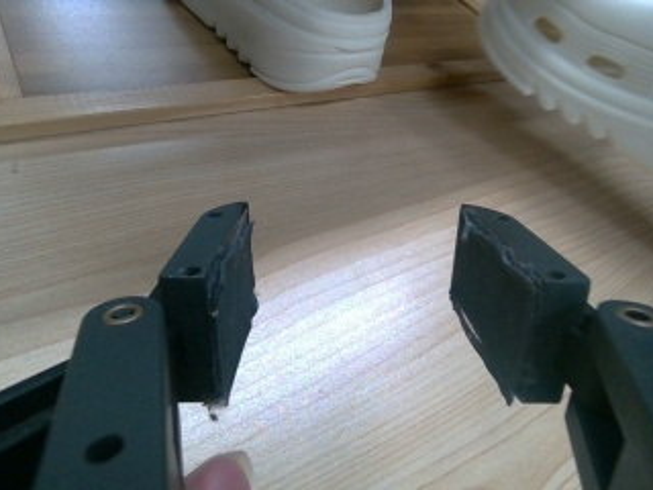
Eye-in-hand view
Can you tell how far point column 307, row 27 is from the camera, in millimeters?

241 mm

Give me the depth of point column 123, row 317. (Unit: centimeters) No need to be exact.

7 cm

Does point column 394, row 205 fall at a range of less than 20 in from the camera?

Yes

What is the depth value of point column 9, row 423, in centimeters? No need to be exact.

7 cm

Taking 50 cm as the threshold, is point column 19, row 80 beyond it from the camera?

No

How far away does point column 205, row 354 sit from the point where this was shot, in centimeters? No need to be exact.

8 cm

